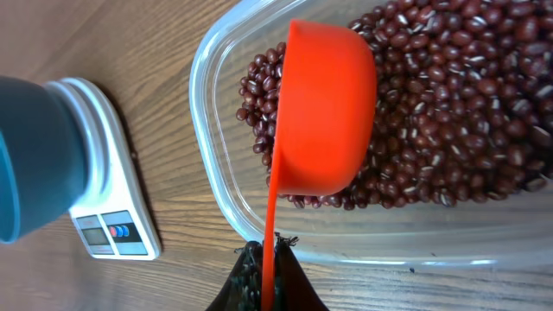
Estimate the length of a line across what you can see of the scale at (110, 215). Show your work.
True span ~ 21.5 cm
Edges: (66, 77), (124, 258)
Apparent span = sqrt((124 - 66)**2 + (258 - 77)**2) = 190 px
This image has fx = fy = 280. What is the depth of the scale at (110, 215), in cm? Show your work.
Distance from the camera = focal length * true span / apparent span = 280 * 21.5 / 190 = 31.7 cm
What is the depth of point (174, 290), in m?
0.314
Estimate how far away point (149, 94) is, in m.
0.275
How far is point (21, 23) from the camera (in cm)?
39.7
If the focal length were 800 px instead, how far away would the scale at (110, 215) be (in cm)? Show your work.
Distance from the camera = focal length * true span / apparent span = 800 * 21.5 / 190 = 90.5 cm
